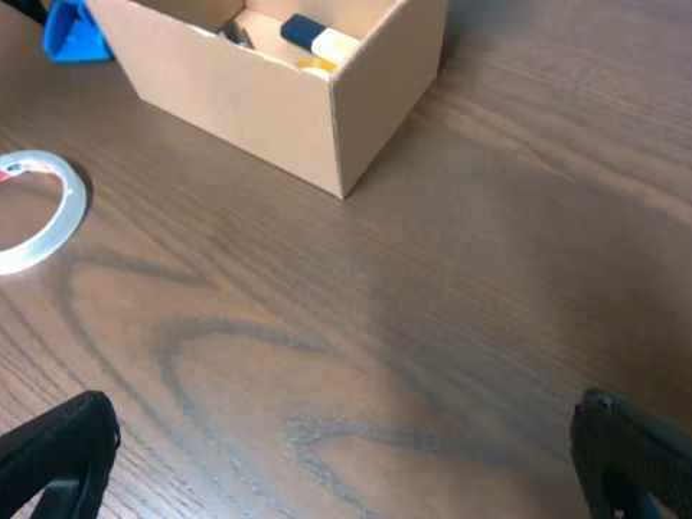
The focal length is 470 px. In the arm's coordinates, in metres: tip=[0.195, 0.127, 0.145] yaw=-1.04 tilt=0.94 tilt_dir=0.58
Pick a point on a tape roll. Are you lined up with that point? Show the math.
Tape roll: pixel (6, 261)
Where the gripper would land if it went straight down: (362, 482)
Offset right in the image ≈ -0.226 m
Offset up in the image ≈ 0.125 m
Image right, in the arm's axes = (cos(yaw), sin(yaw)) = (cos(-1.04), sin(-1.04)) = (0.506, -0.862)
Image up, in the arm's axes = (-sin(yaw), cos(yaw)) = (0.862, 0.506)
Move = offset right * image right + offset up * image up = -0.226 * (0.506, -0.862) + 0.125 * (0.862, 0.506) = (-0.007, 0.258) m
Target = tip + move = (0.195, 0.127) + (-0.007, 0.258) = (0.188, 0.385) m
Distance to move = sqrt((-0.007)^2 + 0.258^2) = 0.258 m
Lined up (within 0.02 m)? 0.258 >= 0.02, so no
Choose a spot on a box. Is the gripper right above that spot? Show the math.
Box: pixel (310, 121)
Where the gripper would land if it went straight down: (362, 482)
Offset right in the image ≈ -0.024 m
Offset up in the image ≈ 0.175 m
Image right, in the arm's axes = (cos(yaw), sin(yaw)) = (cos(-1.04), sin(-1.04)) = (0.506, -0.862)
Image up, in the arm's axes = (-sin(yaw), cos(yaw)) = (0.862, 0.506)
Move = offset right * image right + offset up * image up = -0.024 * (0.506, -0.862) + 0.175 * (0.862, 0.506) = (0.139, 0.109) m
Target = tip + move = (0.195, 0.127) + (0.139, 0.109) = (0.334, 0.236) m
Distance to move = sqrt(0.139^2 + 0.109^2) = 0.177 m
Lined up (within 0.02 m)? 0.177 >= 0.02, so no
